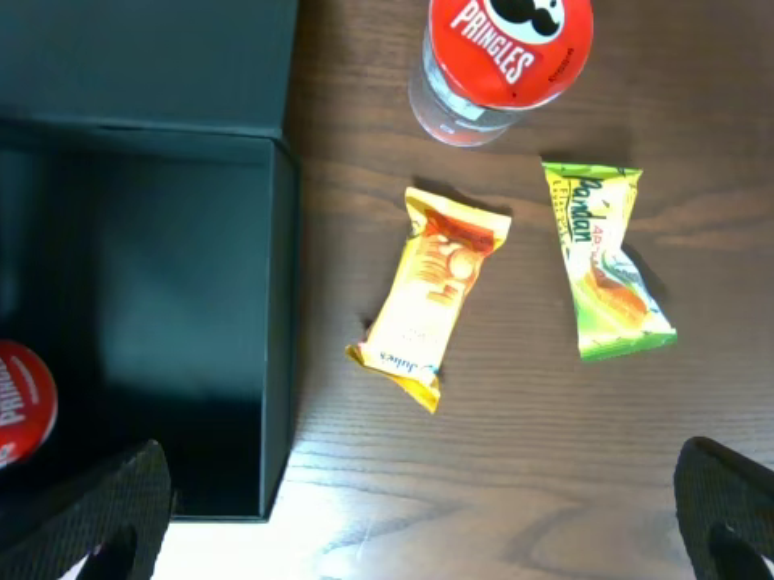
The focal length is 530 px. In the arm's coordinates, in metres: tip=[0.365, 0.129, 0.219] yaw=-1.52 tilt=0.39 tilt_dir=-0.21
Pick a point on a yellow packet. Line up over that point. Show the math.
Yellow packet: at (457, 236)
Going straight down, the gripper lands at: (377, 331)
Error right in the image ≈ 0.045 m
Error up in the image ≈ 0.054 m
Image right, in the arm's axes = (cos(yaw), sin(yaw)) = (cos(-1.52), sin(-1.52)) = (0.051, -0.999)
Image up, in the arm's axes = (-sin(yaw), cos(yaw)) = (0.999, 0.051)
Move = error right · image right + error up · image up = 0.045 · (0.051, -0.999) + 0.054 · (0.999, 0.051) = (0.056, -0.042) m
Goal = tip + move = (0.365, 0.129) + (0.056, -0.042) = (0.421, 0.087) m
Length of the move = √(0.056² + (-0.042)²) = 0.070 m
Lined up before moving (within 0.02 m)? 0.070 ≥ 0.02, so no
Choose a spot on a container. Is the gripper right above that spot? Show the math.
Container: at (507, 47)
Going straight down, the gripper lands at: (377, 331)
Error right in the image ≈ 0.051 m
Error up in the image ≈ 0.129 m
Image right, in the arm's axes = (cos(yaw), sin(yaw)) = (cos(-1.52), sin(-1.52)) = (0.051, -0.999)
Image up, in the arm's axes = (-sin(yaw), cos(yaw)) = (0.999, 0.051)
Move = error right · image right + error up · image up = 0.051 · (0.051, -0.999) + 0.129 · (0.999, 0.051) = (0.131, -0.044) m
Goal = tip + move = (0.365, 0.129) + (0.131, -0.044) = (0.496, 0.085) m
Length of the move = √(0.131² + (-0.044)²) = 0.138 m
Lined up (within 0.02 m)? 0.138 ≥ 0.02, so no
